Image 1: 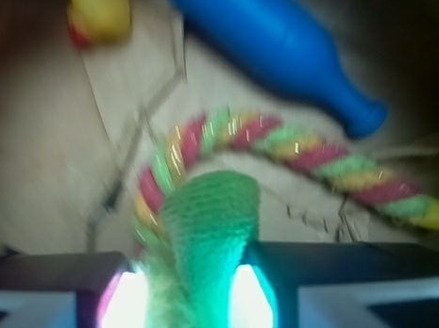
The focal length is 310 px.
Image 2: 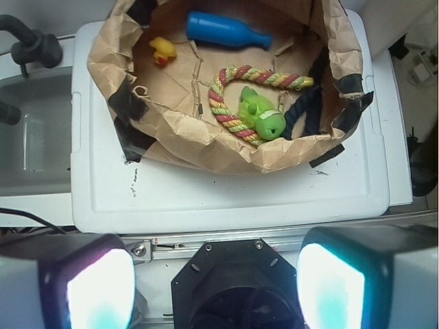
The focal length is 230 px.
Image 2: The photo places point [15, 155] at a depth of 11.3 inches.
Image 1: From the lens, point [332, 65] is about 5.4 inches away.
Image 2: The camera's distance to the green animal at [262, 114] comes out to 11.0 inches.
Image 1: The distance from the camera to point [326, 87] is 5.6 inches.
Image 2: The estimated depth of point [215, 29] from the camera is 10.9 inches.
